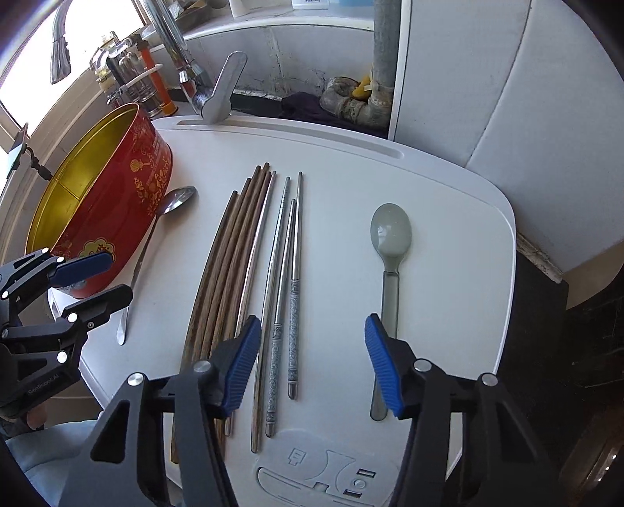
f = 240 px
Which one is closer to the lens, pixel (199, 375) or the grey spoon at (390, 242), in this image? Pixel (199, 375)
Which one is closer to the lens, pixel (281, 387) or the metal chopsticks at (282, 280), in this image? Pixel (281, 387)
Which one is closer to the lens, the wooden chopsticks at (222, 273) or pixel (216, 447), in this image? Pixel (216, 447)
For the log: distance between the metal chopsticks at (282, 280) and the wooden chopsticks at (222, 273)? 5 centimetres
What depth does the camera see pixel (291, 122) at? 24 centimetres
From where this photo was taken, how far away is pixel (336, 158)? 21 centimetres
